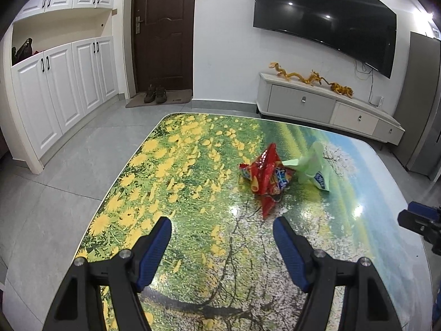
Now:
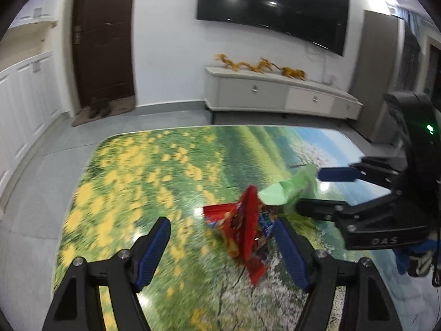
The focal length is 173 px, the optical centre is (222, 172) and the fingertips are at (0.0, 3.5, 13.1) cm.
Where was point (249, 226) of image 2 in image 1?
[268, 169]
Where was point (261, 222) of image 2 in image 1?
[278, 178]
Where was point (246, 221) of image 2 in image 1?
[266, 165]
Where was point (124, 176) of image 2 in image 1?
[185, 138]
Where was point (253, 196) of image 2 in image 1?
[273, 150]
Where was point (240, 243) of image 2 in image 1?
[260, 181]
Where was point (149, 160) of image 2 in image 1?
[206, 132]
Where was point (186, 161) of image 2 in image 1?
[234, 137]
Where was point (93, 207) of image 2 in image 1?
[157, 154]
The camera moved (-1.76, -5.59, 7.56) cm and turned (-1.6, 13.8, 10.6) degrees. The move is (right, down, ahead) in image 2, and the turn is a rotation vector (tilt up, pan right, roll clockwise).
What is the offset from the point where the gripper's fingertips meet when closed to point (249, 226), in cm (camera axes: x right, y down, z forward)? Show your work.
Match in image 1: (268, 169)
Lens distortion: small
With the camera's turn undone = (268, 169) rotated by (1.6, -13.8, -10.6) degrees = (224, 160)
Disparity in y = 160 − 226 = -66 px
Pixels from centre = 160 − 172 = -12 px
Depth = (focal length × move down − pixels from centre × move ahead) / disparity = (173 × (-5.59) − (-12) × 7.56) / (-66) = (-967.07 − (-90.72)) / (-66) = -876.35 / (-66) = 13.3 cm
Right of the camera ≈ 2.1 cm
Down from the camera ≈ 4.3 cm
From the fingertips = (right, down, depth) − fingertips = (2.1, 4.3, 13.3) − (0.0, 3.5, 13.1) = (2.1, 0.8, 0.2) cm
Between the fingers? maybe
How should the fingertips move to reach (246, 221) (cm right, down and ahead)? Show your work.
Match in image 1: (266, 165)
Lens distortion: small
With the camera's turn undone = (266, 165) rotated by (1.6, -13.8, -10.6) degrees = (221, 156)
Disparity in y = 156 − 221 = -65 px
Pixels from centre = 156 − 172 = -16 px
Depth = (focal length × move down − pixels from centre × move ahead) / disparity = (173 × (-5.59) − (-16) × 7.56) / (-65) = (-967.07 − (-120.96)) / (-65) = -846.11 / (-65) = 13.0 cm
Right of the camera ≈ 1.9 cm
Down from the camera ≈ 3.8 cm
From the fingertips = (right, down, depth) − fingertips = (1.9, 3.8, 13.0) − (0.0, 3.5, 13.1) = (1.9, 0.3, -0.1) cm
Between the fingers? yes
